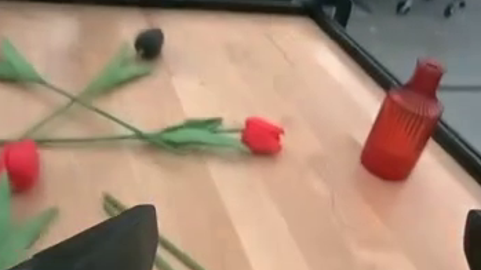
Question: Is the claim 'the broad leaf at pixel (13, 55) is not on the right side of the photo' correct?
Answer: yes

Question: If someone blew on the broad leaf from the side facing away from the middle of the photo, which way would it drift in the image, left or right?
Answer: right

